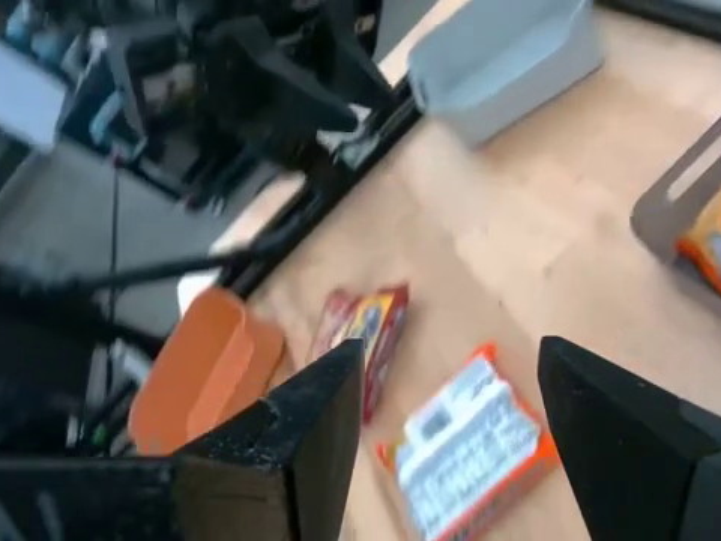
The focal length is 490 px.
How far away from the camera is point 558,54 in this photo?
0.461 metres

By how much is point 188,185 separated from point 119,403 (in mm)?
2224

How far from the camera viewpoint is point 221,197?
114.15 inches

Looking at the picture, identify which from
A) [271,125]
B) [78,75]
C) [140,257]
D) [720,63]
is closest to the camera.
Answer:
[271,125]

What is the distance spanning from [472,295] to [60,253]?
493.1 centimetres

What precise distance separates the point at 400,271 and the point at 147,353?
0.399 metres

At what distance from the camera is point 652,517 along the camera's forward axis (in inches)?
2.44

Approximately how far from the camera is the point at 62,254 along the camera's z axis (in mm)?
4488

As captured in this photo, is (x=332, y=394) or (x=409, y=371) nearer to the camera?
(x=332, y=394)

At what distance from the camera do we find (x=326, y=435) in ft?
0.241

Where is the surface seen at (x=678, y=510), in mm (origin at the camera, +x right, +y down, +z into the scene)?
(40, 30, 57)

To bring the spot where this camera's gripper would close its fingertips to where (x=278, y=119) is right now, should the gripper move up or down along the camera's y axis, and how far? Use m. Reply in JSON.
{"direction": "up", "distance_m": 0.104}

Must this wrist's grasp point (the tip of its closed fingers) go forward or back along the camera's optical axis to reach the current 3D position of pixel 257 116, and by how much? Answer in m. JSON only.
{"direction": "forward", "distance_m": 0.172}

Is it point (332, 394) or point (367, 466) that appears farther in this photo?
point (367, 466)

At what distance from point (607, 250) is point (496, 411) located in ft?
0.547

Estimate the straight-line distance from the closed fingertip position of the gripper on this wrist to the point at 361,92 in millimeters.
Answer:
222

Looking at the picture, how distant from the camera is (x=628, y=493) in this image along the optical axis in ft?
0.221

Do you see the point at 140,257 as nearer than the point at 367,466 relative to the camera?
No

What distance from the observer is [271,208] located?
780 mm

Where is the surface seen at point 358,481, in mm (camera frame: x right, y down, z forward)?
(-2, 202, 463)

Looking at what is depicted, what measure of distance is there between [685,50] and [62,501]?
1.823 feet

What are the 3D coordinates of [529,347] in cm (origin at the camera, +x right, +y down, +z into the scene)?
(14.6, 6.7, 40.6)

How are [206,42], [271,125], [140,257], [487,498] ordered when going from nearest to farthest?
[206,42] < [271,125] < [487,498] < [140,257]

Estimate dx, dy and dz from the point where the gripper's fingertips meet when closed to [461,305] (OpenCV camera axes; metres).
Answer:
(0.081, 0.015, 0.365)

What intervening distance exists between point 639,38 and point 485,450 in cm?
43.1

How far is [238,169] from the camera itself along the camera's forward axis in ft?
9.282

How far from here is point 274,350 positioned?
0.601m
